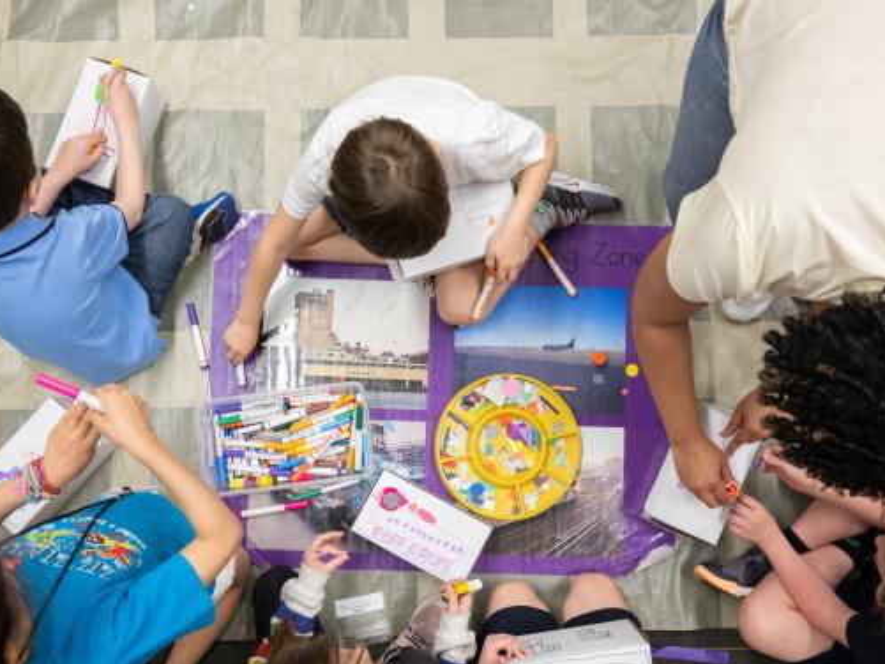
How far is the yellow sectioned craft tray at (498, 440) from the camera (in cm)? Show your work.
Edges: (507, 373), (507, 524)
True size ≈ 27.2 cm
Size in the image = 524 − 373 = 151 px
Focal length ≈ 850 px
Depth = focal length × true size ÷ size in the image = 850 × 27.2 ÷ 151 = 153.1 cm
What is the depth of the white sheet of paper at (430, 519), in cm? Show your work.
Edges: (366, 497), (477, 559)
True size ≈ 22.8 cm
Size in the image = √((477 − 366)² + (559 − 497)²) = 127 px
Depth = focal length × true size ÷ size in the image = 850 × 22.8 ÷ 127 = 152.6 cm
